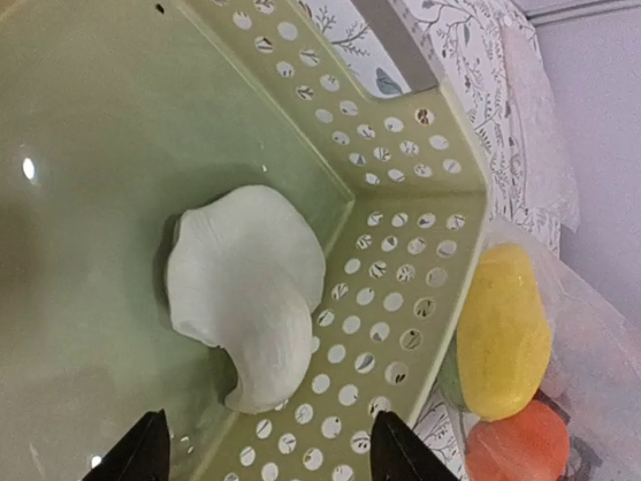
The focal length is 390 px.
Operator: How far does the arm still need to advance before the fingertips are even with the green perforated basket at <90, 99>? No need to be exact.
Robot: approximately 8 cm
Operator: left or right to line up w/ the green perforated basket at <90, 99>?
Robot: left
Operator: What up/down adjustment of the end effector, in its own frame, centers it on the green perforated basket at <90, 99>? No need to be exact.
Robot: 8 cm up
